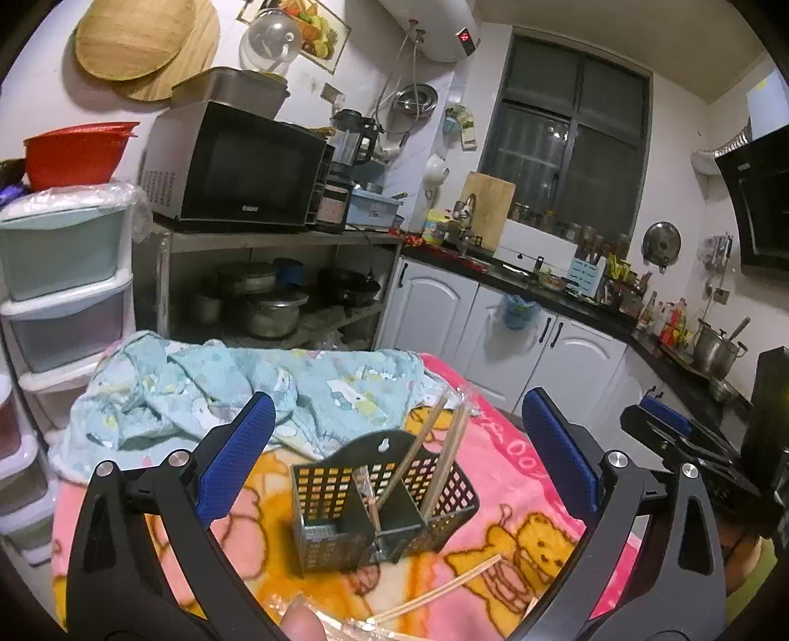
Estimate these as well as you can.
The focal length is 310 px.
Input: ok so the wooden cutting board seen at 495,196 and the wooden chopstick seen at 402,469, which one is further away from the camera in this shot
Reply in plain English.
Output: Of the wooden cutting board seen at 495,196 and the wooden chopstick seen at 402,469, the one sitting further away is the wooden cutting board.
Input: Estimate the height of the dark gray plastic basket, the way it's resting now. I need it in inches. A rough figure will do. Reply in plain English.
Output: The dark gray plastic basket stands 6 in high.
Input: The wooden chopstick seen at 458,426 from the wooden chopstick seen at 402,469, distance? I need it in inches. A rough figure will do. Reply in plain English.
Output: Straight-line distance, the wooden chopstick seen at 458,426 to the wooden chopstick seen at 402,469: 3 in.
